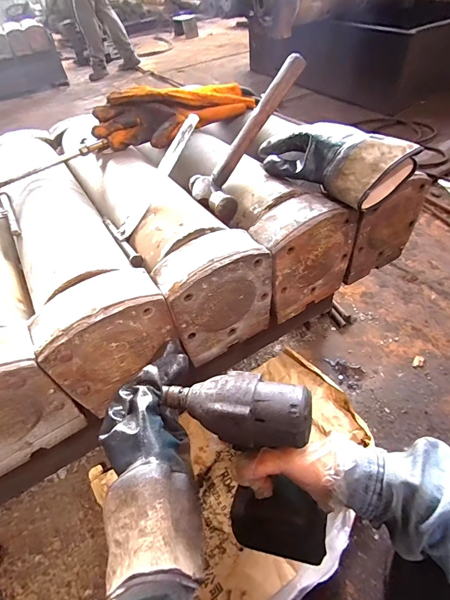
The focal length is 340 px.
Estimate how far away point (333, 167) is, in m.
0.500
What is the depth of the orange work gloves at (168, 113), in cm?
72.2
